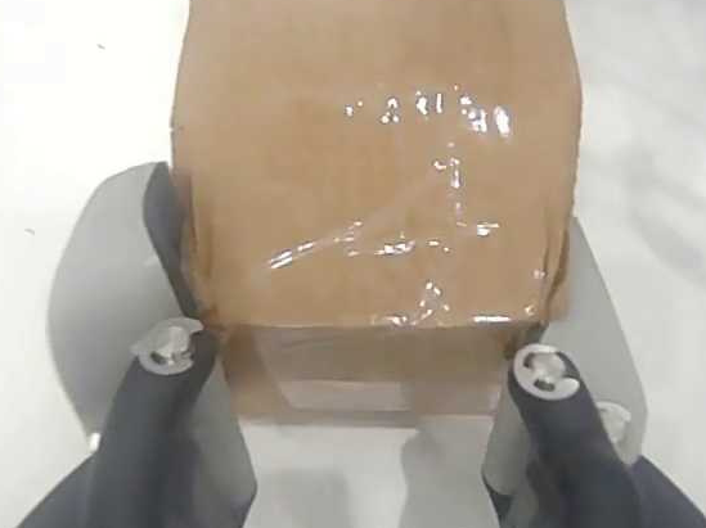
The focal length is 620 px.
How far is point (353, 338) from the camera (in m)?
0.108
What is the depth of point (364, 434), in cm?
16.8
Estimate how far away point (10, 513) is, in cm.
15.8
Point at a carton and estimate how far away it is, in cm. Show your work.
Location: (376, 129)
Edges: (182, 197), (573, 194)
Size in the image = √((573 - 182)² + (197 - 194)²) = 391 px
Physical size ≈ 7.0 cm
Distance from the camera = focal length × physical size / size in the image = 620 × 7.0 / 391 = 11.1 cm
